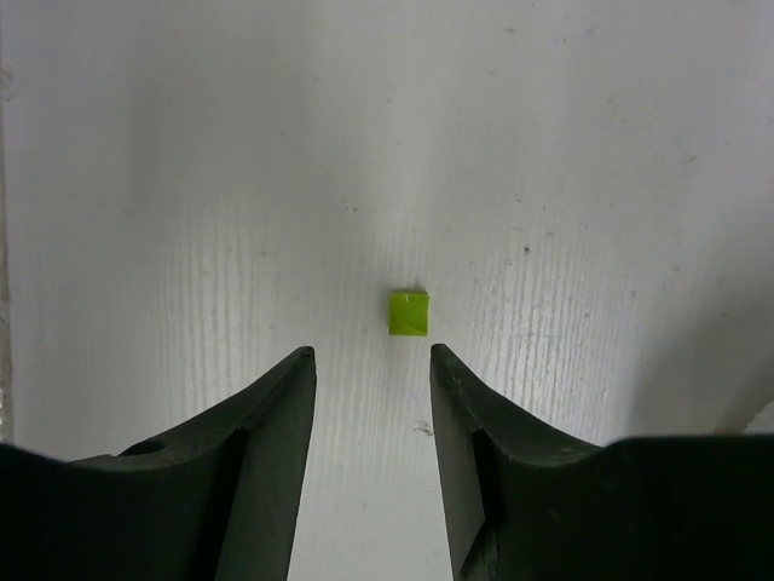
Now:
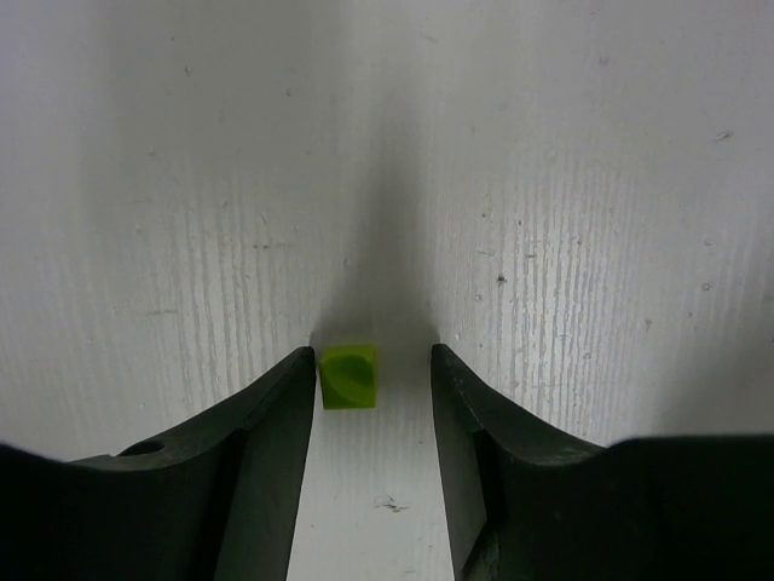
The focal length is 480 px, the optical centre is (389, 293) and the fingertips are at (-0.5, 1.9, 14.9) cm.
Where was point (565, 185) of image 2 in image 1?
[578, 183]
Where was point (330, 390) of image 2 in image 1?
[395, 319]
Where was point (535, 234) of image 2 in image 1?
[554, 217]
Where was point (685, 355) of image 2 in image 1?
[659, 320]
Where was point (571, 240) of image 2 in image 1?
[580, 224]
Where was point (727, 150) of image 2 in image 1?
[694, 169]
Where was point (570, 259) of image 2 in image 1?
[578, 239]
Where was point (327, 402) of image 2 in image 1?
[391, 329]
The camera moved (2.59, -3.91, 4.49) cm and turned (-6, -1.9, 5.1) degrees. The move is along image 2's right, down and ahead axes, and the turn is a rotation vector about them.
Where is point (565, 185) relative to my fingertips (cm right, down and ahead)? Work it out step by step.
In image 1: (578, 183)
Lens distortion: small
With the camera's turn undone = (578, 183) rotated by (6, 1.9, -5.1) degrees = (590, 109)
Disparity in y = 109 - 185 = -76 px
Pixels from centre = 109 - 293 = -184 px
Depth = (focal length · move down - pixels from centre · move ahead) / disparity = (480 · (-3.91) - (-184) · 4.49) / (-76) = (-1876.8 - (-826.16)) / (-76) = -1050.64 / (-76) = 13.8 cm
Right of the camera = (x - centre x) · depth / focal length = (565 - 389) · 13.8 / 480 = 5.1 cm
Down from the camera = (y - centre y) · depth / focal length = (185 - 293) · 13.8 / 480 = -3.1 cm
From the fingertips = (right, down, depth) - fingertips = (5.1, -3.1, 13.8) - (-0.5, 1.9, 14.9) = (5.6, -5.0, -1.1) cm
Between the fingers? no
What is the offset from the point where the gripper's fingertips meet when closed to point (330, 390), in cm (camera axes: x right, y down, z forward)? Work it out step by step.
In image 1: (395, 319)
Lens distortion: small
With the camera's turn undone = (395, 319) rotated by (6, 1.9, -5.1) degrees = (411, 267)
Disparity in y = 267 - 390 = -123 px
Pixels from centre = 267 - 293 = -26 px
Depth = (focal length · move down - pixels from centre · move ahead) / disparity = (480 · (-3.91) - (-26) · 4.49) / (-123) = (-1876.8 - (-116.74)) / (-123) = -1760.06 / (-123) = 14.3 cm
Right of the camera = (x - centre x) · depth / focal length = (330 - 389) · 14.3 / 480 = -1.8 cm
Down from the camera = (y - centre y) · depth / focal length = (390 - 293) · 14.3 / 480 = 2.9 cm
From the fingertips = (right, down, depth) - fingertips = (-1.8, 2.9, 14.3) - (-0.5, 1.9, 14.9) = (-1.3, 1.0, -0.6) cm
Between the fingers? yes
